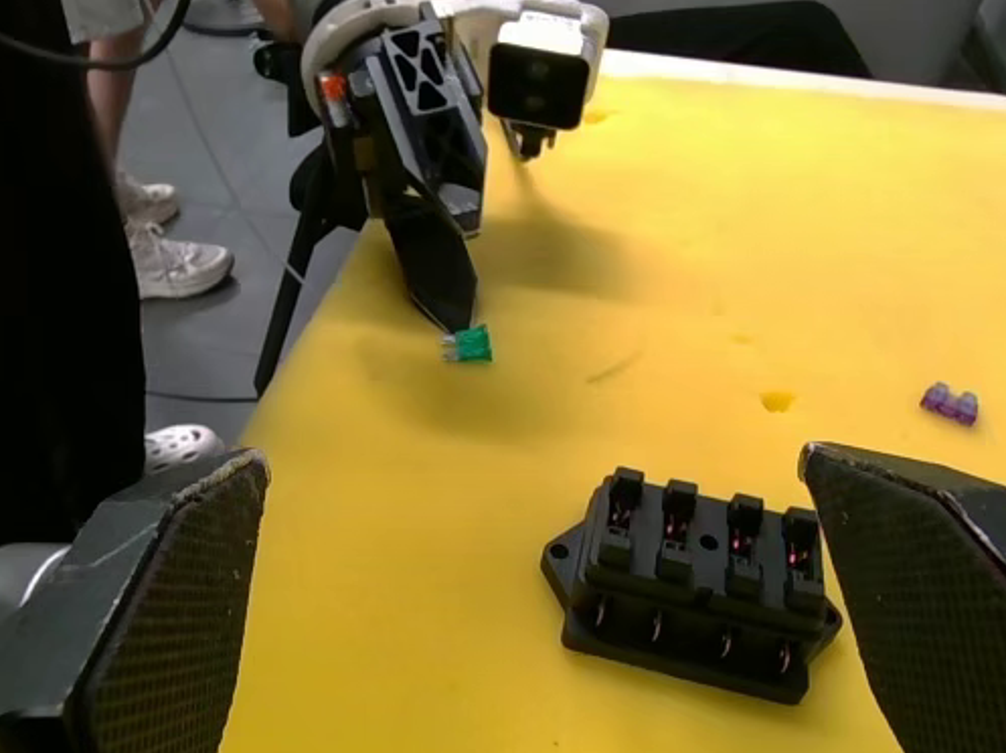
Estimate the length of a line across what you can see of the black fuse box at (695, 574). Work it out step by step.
Actual size ≈ 4.9 cm
Endpoints: (671, 675), (714, 500)
Apparent size = √((714 - 671)² + (675 - 500)²) = 180 px
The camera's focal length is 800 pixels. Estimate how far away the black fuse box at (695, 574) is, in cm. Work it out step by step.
Distance from the camera = focal length · actual size / apparent size = 800 · 4.9 / 180 = 21.8 cm
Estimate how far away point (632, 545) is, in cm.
20.4
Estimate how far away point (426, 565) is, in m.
0.23
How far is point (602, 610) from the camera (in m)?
0.21
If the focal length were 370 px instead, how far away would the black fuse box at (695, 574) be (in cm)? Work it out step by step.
Distance from the camera = focal length · actual size / apparent size = 370 · 4.9 / 180 = 10.1 cm
